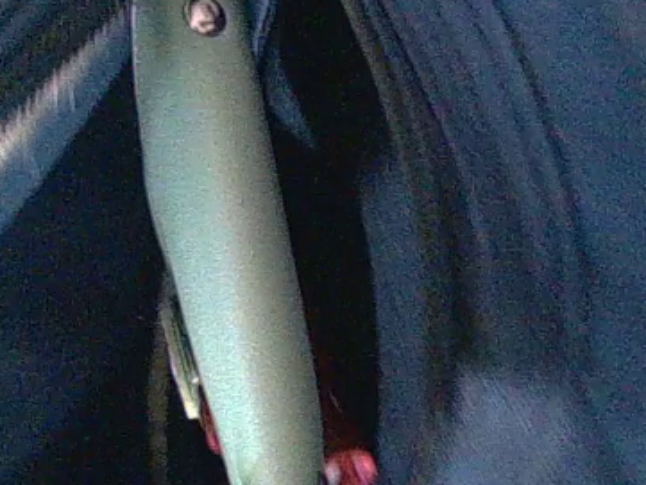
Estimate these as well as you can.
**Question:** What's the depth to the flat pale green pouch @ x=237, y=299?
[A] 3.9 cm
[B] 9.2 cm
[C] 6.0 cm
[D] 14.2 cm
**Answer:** B

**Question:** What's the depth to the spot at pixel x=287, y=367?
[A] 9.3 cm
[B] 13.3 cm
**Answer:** A

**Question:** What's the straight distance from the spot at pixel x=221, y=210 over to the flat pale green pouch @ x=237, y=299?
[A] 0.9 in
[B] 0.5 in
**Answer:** B

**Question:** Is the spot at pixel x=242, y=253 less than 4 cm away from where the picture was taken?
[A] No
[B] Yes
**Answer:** A

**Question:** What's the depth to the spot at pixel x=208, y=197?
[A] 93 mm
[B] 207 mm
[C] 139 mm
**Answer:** A

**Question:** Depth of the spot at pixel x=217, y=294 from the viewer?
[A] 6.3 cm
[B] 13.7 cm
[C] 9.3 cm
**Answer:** C

